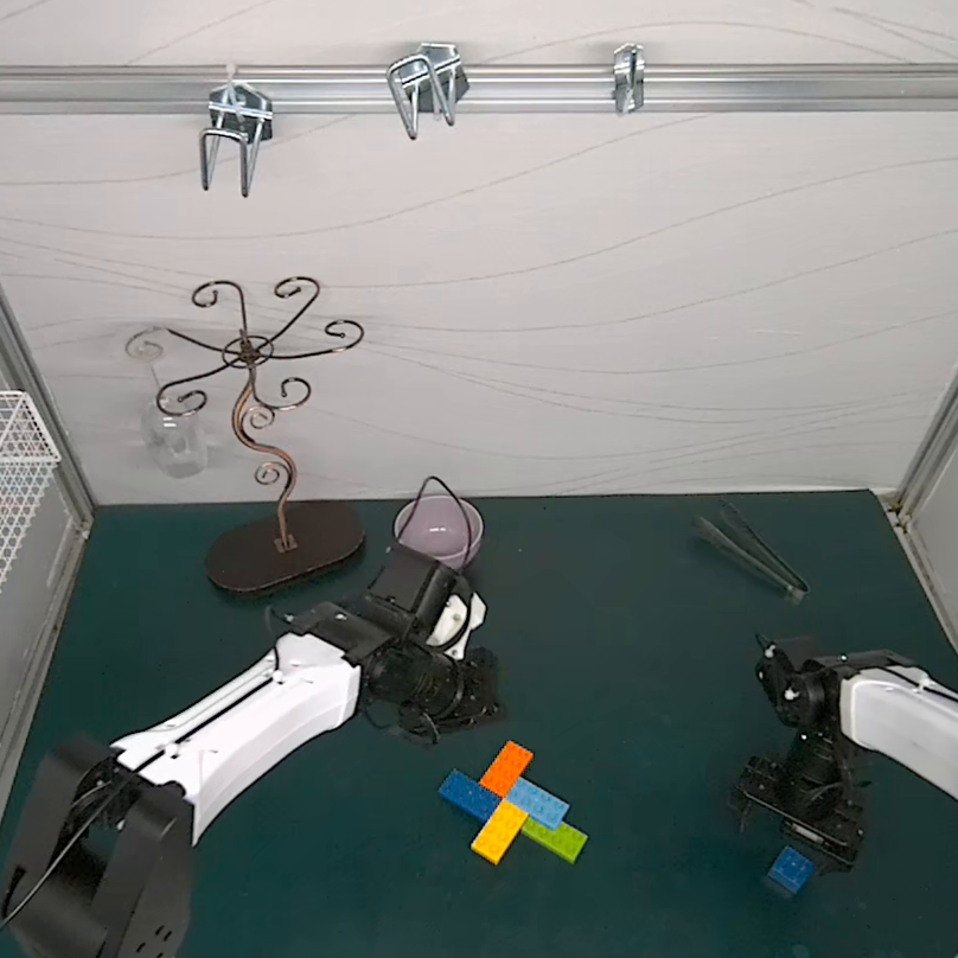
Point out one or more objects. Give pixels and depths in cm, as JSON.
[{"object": "dark blue lego brick", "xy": [458, 787], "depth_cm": 94.4}, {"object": "lime green lego brick", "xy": [568, 843], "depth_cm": 91.0}, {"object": "brown metal jewelry stand", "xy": [255, 561], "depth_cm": 114.3}, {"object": "black tongs", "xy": [772, 568], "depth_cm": 115.4}, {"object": "small glass bottle", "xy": [178, 441], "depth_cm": 99.6}, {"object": "small blue lego brick", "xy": [790, 868], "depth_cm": 88.6}]
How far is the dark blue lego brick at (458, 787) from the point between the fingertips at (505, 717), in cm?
12.8
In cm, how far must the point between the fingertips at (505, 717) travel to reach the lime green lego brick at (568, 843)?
16.2
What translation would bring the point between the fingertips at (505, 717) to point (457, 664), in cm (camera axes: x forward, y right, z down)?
-7.1, -4.8, -6.0
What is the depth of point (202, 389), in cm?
88.4
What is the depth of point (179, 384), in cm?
90.4
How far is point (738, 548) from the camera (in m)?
1.173
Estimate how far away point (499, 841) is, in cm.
90.3
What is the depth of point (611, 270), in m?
1.001
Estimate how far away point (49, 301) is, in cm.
99.7
